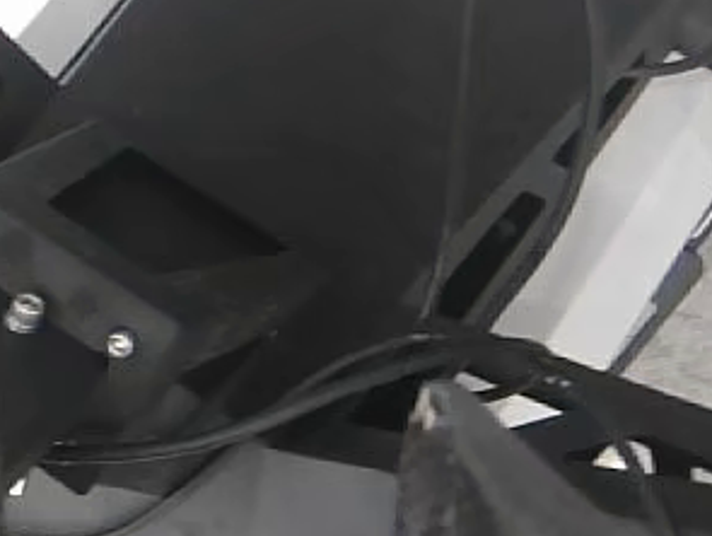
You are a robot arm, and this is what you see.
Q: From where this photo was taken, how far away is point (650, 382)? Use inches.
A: Its depth is about 43.6 in.
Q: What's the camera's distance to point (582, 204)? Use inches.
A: Roughly 28.4 in from the viewpoint.
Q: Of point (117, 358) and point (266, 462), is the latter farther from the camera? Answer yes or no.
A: Yes.
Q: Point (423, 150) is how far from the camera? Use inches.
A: It's roughly 23.4 in from the lens.
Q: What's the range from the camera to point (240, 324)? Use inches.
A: 13.9 in or so.
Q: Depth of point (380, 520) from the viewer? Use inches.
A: That's 15.2 in.
